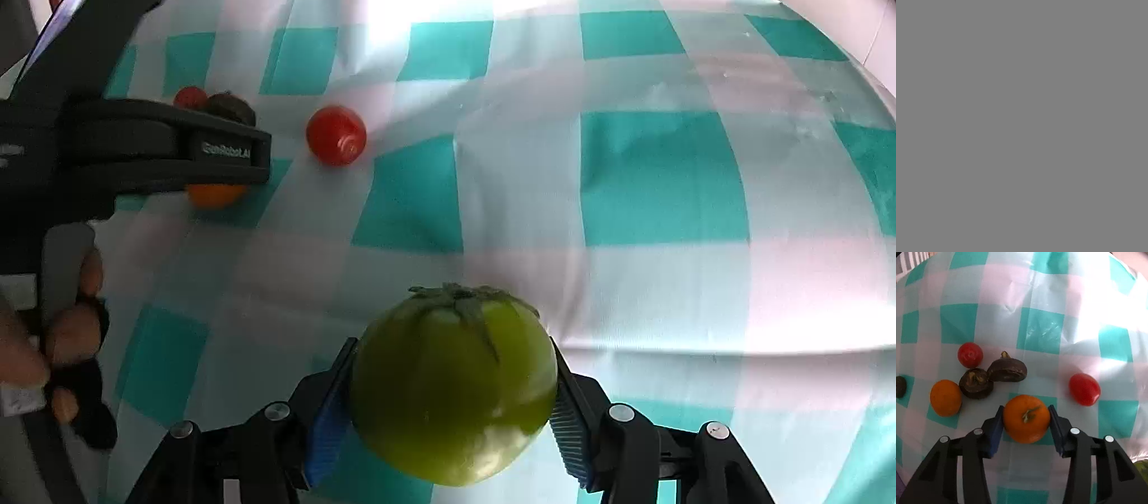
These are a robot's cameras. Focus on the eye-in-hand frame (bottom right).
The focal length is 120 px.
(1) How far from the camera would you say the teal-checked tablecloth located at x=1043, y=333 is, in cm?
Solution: 13.4 cm
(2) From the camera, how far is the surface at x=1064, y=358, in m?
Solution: 0.139 m
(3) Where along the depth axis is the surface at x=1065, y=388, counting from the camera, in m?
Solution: 0.131 m
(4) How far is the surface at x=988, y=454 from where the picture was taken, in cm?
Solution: 6.1 cm
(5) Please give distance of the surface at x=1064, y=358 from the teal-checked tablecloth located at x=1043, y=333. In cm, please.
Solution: 4.0 cm
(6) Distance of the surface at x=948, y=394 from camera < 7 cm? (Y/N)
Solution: N
